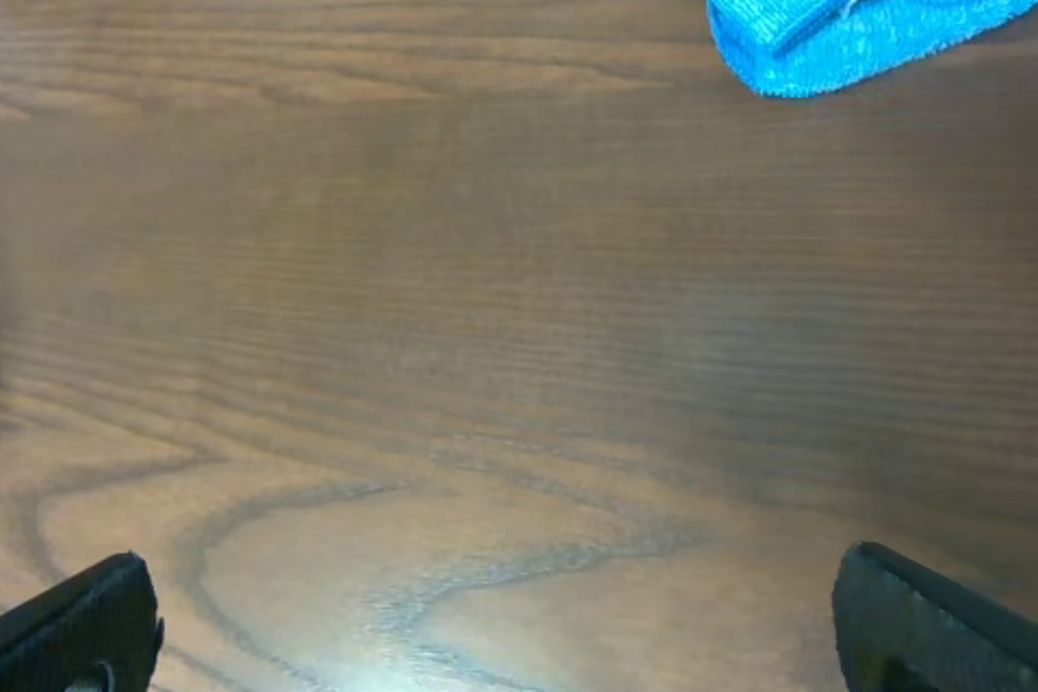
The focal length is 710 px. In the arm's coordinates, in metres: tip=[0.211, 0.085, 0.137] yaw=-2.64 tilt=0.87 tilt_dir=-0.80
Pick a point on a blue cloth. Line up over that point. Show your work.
Blue cloth: at (807, 44)
Going straight down, the gripper lands at: (617, 627)
Gap right in the picture ≈ 0.087 m
Gap up in the picture ≈ 0.203 m
Picture right, in the arm's axes = (cos(yaw), sin(yaw)) = (cos(-2.64), sin(-2.64)) = (-0.877, -0.481)
Picture up, in the arm's axes = (-sin(yaw), cos(yaw)) = (0.481, -0.877)
Move = gap right * picture right + gap up * picture up = 0.087 * (-0.877, -0.481) + 0.203 * (0.481, -0.877) = (0.021, -0.220) m
Target = tip + move = (0.211, 0.085) + (0.021, -0.220) = (0.232, -0.135) m
Length of the move = sqrt(0.021^2 + (-0.220)^2) = 0.221 m
Already lined up (within 0.02 m)? 0.221 >= 0.02, so no
